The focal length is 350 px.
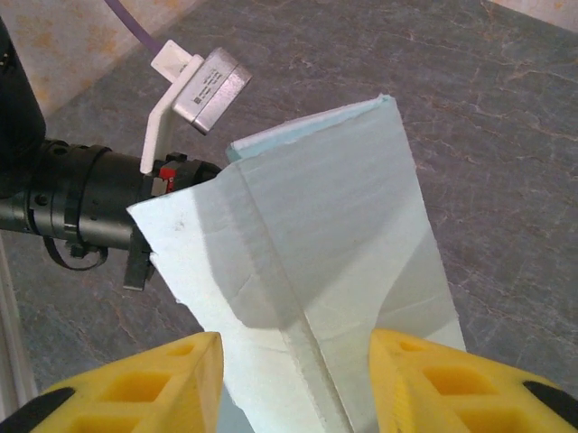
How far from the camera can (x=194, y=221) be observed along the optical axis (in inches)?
3.65

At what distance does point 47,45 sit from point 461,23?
2.056 feet

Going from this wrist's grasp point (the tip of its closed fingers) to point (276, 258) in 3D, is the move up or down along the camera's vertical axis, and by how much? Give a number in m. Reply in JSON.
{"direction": "up", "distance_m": 0.024}

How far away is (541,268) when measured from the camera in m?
0.294

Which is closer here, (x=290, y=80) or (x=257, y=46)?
(x=290, y=80)

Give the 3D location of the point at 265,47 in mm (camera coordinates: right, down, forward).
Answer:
(-41, -250, 528)

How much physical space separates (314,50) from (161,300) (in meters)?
0.386

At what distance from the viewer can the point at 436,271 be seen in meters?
0.096

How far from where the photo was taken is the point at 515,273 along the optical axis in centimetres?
29.8

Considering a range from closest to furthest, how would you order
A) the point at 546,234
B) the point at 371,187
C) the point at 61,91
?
1. the point at 371,187
2. the point at 546,234
3. the point at 61,91

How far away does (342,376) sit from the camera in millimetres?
93

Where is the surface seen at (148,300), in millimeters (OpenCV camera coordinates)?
(-157, 95, 382)

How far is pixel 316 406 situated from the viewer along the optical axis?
0.318 feet

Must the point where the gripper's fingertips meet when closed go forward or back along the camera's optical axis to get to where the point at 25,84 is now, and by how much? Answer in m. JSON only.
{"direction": "forward", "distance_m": 0.057}

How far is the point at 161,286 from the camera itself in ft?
1.268

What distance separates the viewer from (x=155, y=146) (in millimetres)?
185

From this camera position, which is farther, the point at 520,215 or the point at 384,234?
the point at 520,215

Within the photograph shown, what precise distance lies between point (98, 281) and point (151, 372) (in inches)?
15.67

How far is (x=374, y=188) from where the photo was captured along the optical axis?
8.8 centimetres

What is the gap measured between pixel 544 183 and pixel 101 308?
1.555ft

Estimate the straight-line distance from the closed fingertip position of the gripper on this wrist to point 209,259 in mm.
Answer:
32

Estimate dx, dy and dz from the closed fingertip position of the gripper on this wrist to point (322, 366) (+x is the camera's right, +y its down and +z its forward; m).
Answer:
(0.007, 0.005, -0.002)

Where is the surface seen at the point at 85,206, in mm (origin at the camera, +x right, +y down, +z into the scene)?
(-109, -4, 185)

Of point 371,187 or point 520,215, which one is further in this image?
point 520,215

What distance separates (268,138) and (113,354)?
37.4 centimetres

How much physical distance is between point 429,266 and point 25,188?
0.194m

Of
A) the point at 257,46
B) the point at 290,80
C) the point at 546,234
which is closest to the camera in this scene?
the point at 546,234
